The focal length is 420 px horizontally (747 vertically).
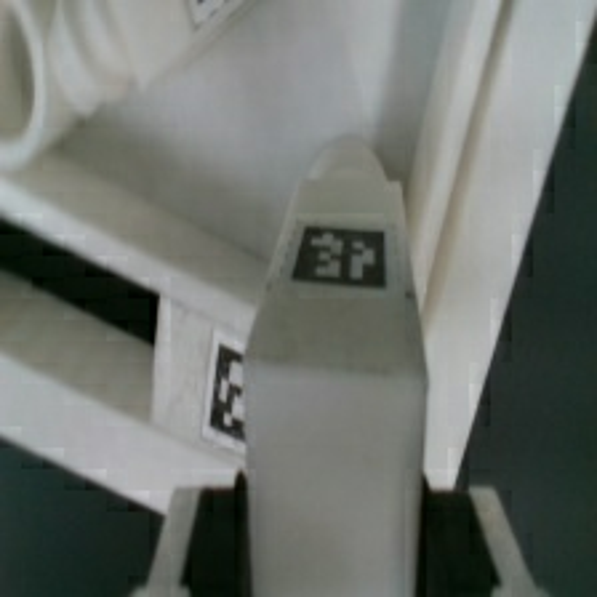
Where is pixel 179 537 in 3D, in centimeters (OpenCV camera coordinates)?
(-2.2, 2.4, 7.4)

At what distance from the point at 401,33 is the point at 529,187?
0.05 m

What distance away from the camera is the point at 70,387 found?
15.4 cm

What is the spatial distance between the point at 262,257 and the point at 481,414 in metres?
0.10

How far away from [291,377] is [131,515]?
0.16 m

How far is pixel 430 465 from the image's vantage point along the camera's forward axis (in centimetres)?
14.9

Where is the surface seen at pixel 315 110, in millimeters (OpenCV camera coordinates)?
(5, -38, 153)

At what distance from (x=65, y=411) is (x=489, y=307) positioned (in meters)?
0.15

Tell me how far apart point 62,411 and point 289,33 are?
11.3cm

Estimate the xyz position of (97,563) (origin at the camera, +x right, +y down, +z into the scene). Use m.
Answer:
(-0.101, 0.075, 0.208)

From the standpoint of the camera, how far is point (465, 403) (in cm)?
14.3

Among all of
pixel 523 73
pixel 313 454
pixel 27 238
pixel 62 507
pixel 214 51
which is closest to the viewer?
pixel 313 454

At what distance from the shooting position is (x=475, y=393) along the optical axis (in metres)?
0.14

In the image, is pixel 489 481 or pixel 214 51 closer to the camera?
pixel 214 51

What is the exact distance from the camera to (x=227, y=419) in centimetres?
15.2

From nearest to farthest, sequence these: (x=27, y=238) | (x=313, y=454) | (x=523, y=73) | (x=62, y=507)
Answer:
1. (x=313, y=454)
2. (x=523, y=73)
3. (x=27, y=238)
4. (x=62, y=507)

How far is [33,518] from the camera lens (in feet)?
0.67

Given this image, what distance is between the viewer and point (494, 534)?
74mm

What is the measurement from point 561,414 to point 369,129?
105mm

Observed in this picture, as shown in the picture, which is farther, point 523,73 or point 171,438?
point 171,438

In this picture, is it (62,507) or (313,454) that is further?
(62,507)

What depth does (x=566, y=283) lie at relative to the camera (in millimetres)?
162

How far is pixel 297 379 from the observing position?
67 millimetres
